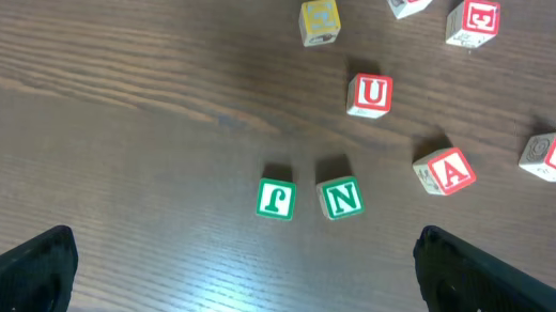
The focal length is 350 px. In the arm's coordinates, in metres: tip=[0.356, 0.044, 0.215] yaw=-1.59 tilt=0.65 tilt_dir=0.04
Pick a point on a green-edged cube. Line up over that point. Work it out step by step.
Green-edged cube: at (276, 200)
Going straight down, the gripper lands at: (252, 209)
Offset right in the image ≈ 0.020 m
Offset up in the image ≈ 0.008 m
Image right, in the arm's axes = (cos(yaw), sin(yaw)) = (cos(-1.59), sin(-1.59)) = (-0.019, -1.000)
Image up, in the arm's axes = (-sin(yaw), cos(yaw)) = (1.000, -0.019)
Move = offset right × image right + offset up × image up = 0.020 × (-0.019, -1.000) + 0.008 × (1.000, -0.019) = (0.008, -0.020) m
Target = tip + move = (0.356, 0.044) + (0.008, -0.020) = (0.364, 0.024) m
Distance to move = √(0.008² + (-0.020)²) = 0.022 m
Lined up before moving (within 0.02 m)? 0.022 ≥ 0.02, so no
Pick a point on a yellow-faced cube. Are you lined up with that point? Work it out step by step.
Yellow-faced cube: at (319, 17)
Going straight down, the gripper lands at: (252, 209)
Offset right in the image ≈ 0.060 m
Offset up in the image ≈ 0.168 m
Image right, in the arm's axes = (cos(yaw), sin(yaw)) = (cos(-1.59), sin(-1.59)) = (-0.019, -1.000)
Image up, in the arm's axes = (-sin(yaw), cos(yaw)) = (1.000, -0.019)
Move = offset right × image right + offset up × image up = 0.060 × (-0.019, -1.000) + 0.168 × (1.000, -0.019) = (0.167, -0.063) m
Target = tip + move = (0.356, 0.044) + (0.167, -0.063) = (0.523, -0.019) m
Distance to move = √(0.167² + (-0.063)²) = 0.178 m
Lined up (within 0.02 m)? 0.178 ≥ 0.02, so no
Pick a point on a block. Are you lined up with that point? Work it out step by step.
Block: at (552, 155)
Going straight down, the gripper lands at: (252, 209)
Offset right in the image ≈ 0.242 m
Offset up in the image ≈ 0.045 m
Image right, in the arm's axes = (cos(yaw), sin(yaw)) = (cos(-1.59), sin(-1.59)) = (-0.019, -1.000)
Image up, in the arm's axes = (-sin(yaw), cos(yaw)) = (1.000, -0.019)
Move = offset right × image right + offset up × image up = 0.242 × (-0.019, -1.000) + 0.045 × (1.000, -0.019) = (0.040, -0.243) m
Target = tip + move = (0.356, 0.044) + (0.040, -0.243) = (0.396, -0.199) m
Distance to move = √(0.040² + (-0.243)²) = 0.246 m
Lined up (within 0.02 m)? 0.246 ≥ 0.02, so no
